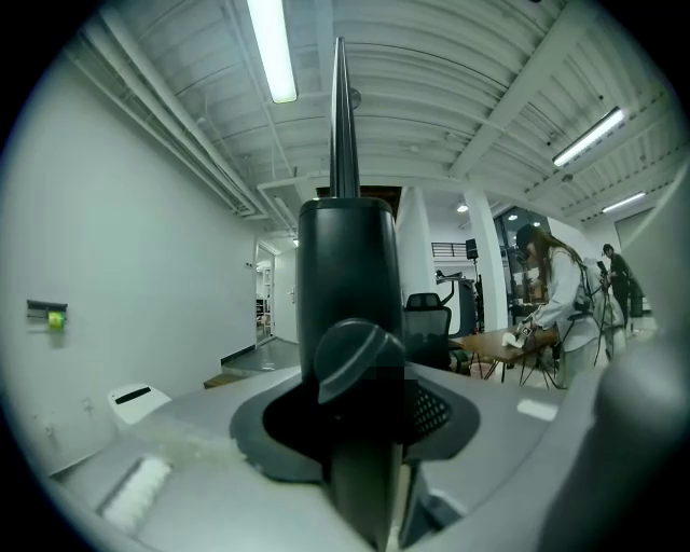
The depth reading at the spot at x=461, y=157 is five feet.
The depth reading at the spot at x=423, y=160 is six feet.
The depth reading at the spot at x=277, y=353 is eight feet.
